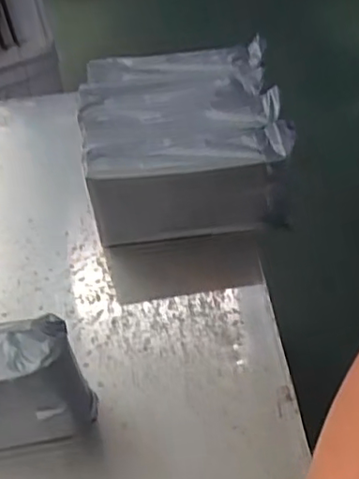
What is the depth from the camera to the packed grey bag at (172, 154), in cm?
104.4
